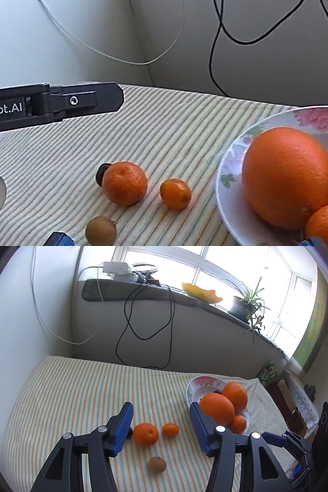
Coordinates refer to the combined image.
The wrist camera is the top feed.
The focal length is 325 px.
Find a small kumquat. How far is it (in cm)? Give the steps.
Pixel: (175, 194)
Endpoints: (175, 178), (175, 211)
Apparent size = 211 - 178 = 33 px
Real size ~ 2.6 cm
Depth = focal length * real size / apparent size = 325 * 2.6 / 33 = 25.6 cm
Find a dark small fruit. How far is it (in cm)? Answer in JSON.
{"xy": [102, 171], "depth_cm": 30.0}
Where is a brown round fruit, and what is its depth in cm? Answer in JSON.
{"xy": [101, 232], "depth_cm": 24.1}
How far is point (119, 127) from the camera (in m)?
0.39
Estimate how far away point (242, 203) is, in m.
0.23
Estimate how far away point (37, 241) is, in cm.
26.5
